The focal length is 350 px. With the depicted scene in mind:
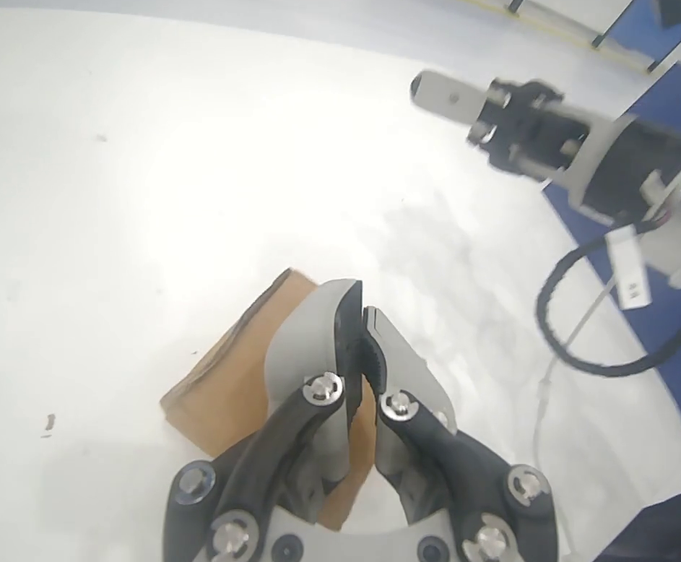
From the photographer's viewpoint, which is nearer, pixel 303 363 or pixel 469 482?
pixel 469 482

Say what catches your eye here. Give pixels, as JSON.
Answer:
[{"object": "brown carton", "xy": [231, 373]}]

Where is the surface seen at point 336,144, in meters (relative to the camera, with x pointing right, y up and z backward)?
(-0.004, 0.137, -0.361)

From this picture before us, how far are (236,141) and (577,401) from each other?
0.386 metres

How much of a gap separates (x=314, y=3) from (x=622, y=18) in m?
3.632

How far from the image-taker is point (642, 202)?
16.4cm

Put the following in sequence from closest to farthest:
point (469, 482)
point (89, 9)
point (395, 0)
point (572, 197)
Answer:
1. point (469, 482)
2. point (572, 197)
3. point (89, 9)
4. point (395, 0)

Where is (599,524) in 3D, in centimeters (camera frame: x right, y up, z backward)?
(20.3, -19.1, -23.3)

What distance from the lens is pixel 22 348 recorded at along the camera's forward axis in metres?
0.186

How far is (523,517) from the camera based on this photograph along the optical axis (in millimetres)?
60

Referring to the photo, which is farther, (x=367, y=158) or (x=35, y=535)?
(x=367, y=158)

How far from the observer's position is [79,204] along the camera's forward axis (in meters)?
0.241

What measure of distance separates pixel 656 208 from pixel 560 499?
0.221 meters

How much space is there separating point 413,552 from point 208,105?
37.0 centimetres

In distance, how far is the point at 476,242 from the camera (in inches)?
13.95

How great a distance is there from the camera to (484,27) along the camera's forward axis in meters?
2.723

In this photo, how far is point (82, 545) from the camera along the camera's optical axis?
15.0 centimetres

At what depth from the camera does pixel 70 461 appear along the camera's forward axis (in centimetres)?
16.7
